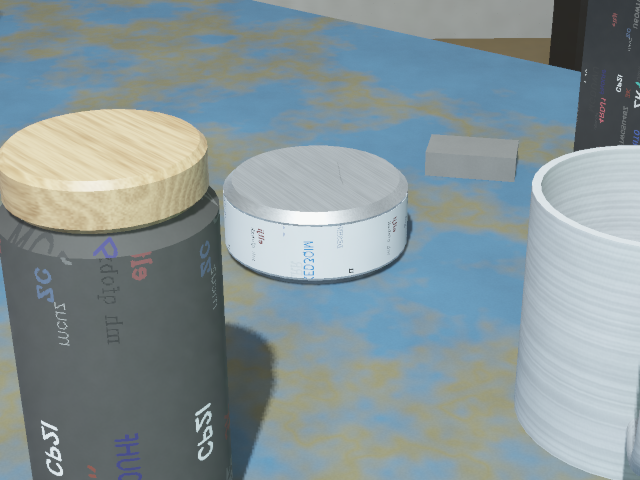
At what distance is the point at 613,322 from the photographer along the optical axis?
14.18 inches

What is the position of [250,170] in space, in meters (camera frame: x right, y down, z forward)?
(-0.032, -0.032, 0.533)

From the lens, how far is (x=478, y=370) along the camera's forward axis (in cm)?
44.4

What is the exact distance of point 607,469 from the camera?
383 millimetres

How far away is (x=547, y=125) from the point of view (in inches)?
26.82

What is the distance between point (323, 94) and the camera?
28.86 inches

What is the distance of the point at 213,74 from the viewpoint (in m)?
0.771

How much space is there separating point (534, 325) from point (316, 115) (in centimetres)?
33.5

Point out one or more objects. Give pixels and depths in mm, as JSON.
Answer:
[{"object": "block", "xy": [471, 158], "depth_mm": 605}]

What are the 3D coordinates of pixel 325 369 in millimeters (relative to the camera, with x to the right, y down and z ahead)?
(2, 50, 445)

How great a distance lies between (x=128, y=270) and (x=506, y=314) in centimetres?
22.3

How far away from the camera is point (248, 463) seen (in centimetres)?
39.3

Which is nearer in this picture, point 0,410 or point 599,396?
point 599,396

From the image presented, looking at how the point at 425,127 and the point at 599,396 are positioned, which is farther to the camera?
the point at 425,127

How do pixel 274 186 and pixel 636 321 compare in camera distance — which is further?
pixel 274 186

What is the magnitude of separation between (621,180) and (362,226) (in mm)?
120

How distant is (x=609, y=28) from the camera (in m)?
0.462

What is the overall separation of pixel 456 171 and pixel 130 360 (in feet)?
1.081
